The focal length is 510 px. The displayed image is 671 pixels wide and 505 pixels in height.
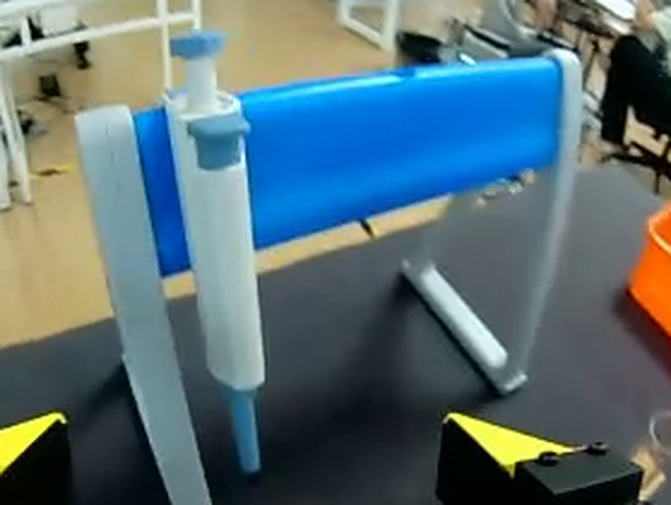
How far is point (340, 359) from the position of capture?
435 mm

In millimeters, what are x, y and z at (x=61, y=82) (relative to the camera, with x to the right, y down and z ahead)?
(-1460, -928, 2372)

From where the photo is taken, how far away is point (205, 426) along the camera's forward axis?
36.9cm

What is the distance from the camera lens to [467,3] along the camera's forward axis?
14.220 ft

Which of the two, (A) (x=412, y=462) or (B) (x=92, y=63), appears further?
(B) (x=92, y=63)

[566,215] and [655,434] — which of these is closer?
[566,215]

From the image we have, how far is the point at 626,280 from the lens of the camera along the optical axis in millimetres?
562

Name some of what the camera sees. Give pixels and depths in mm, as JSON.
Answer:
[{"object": "pipette", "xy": [220, 246], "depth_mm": 181}]

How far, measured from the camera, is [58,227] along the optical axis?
1.579m

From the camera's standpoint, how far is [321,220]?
0.238m

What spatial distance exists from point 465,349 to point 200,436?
0.247 metres

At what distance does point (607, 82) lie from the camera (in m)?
2.213

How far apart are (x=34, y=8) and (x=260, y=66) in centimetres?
156.4

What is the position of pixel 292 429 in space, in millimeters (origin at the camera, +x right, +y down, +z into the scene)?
(-30, 137, 380)

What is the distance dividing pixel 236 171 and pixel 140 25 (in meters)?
1.614

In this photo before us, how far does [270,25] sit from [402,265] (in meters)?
3.130

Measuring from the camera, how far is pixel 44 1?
4.023 feet
